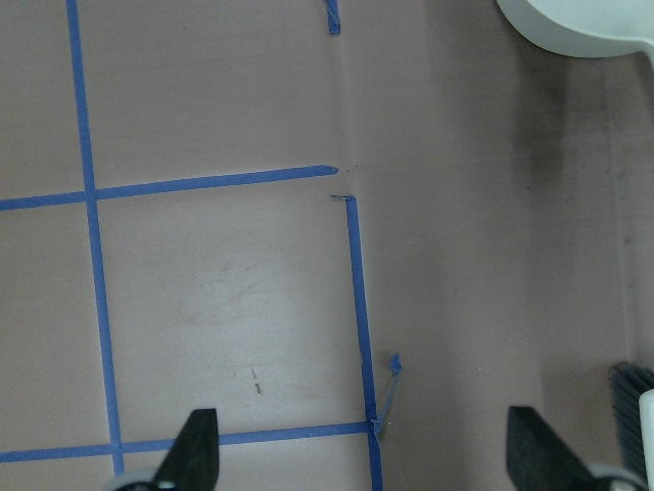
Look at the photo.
3D dist the spot at pixel (591, 389) to the spot at pixel (202, 273): 37.1 centimetres
camera depth of the spot at pixel (202, 273): 44.2 centimetres
depth at the spot at pixel (213, 116): 43.9 centimetres
3D dist the spot at pixel (213, 116) to the spot at pixel (624, 236): 39.1 centimetres
